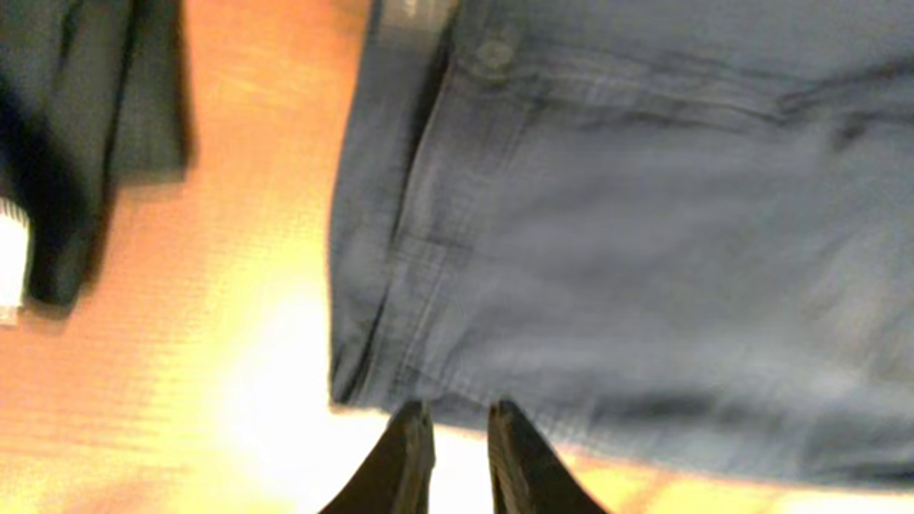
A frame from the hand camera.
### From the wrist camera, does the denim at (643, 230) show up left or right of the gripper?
right

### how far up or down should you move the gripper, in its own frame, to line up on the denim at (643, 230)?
down by 0.028 m

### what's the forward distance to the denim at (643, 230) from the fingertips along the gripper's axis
0.170 m

